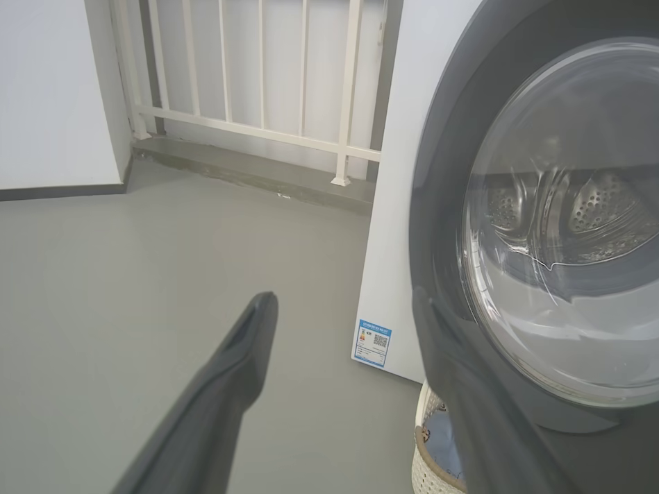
The segment joining the blue label at column 372, row 343 and the surface at column 597, row 384 has a length of 380 mm.
Of the white railing at column 344, row 107 and the surface at column 631, row 157, the shallower in depth is the surface at column 631, row 157.
Going straight from the surface at column 315, row 284 to the white railing at column 344, row 107 covers 653 mm.
Along the camera's viewing axis, the surface at column 122, row 202 is 1359 mm out.
Seen from the camera, the surface at column 188, row 45 lies further off than the blue label at column 372, row 343 by about 656 mm.
Ranking the surface at column 253, row 19 and the surface at column 597, row 384 by depth, the farther comes out as the surface at column 253, row 19.
